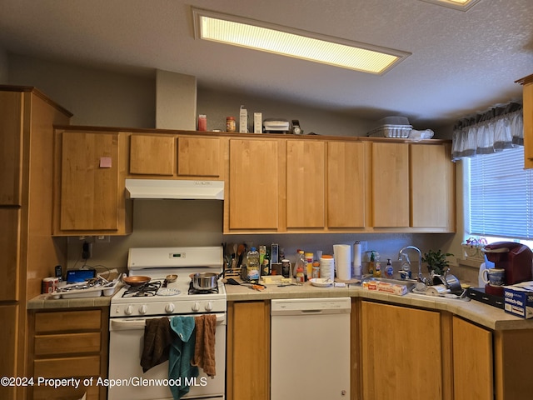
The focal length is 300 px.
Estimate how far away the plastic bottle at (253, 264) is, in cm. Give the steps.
Opposite edges: (252, 246), (253, 282)
True size: about 31.8 cm
Apparent size = sqrt((253 - 252)^2 + (282 - 246)^2) = 36 px
Depth = focal length * true size / apparent size = 300 * 31.8 / 36 = 265.0 cm
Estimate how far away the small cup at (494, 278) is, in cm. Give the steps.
Opposite edges: (481, 277), (505, 277)
True size: about 15.7 cm
Apparent size = 505 - 481 = 24 px
Depth = focal length * true size / apparent size = 300 * 15.7 / 24 = 196.2 cm
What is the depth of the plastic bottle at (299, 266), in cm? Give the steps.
Opposite edges: (298, 249), (296, 277)
True size: about 26.2 cm
Apparent size = sqrt((298 - 296)^2 + (277 - 249)^2) = 28 px
Depth = focal length * true size / apparent size = 300 * 26.2 / 28 = 280.7 cm
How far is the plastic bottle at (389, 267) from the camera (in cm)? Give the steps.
Opposite edges: (390, 258), (388, 278)
True size: about 18.3 cm
Apparent size = sqrt((390 - 388)^2 + (278 - 258)^2) = 20 px
Depth = focal length * true size / apparent size = 300 * 18.3 / 20 = 274.5 cm
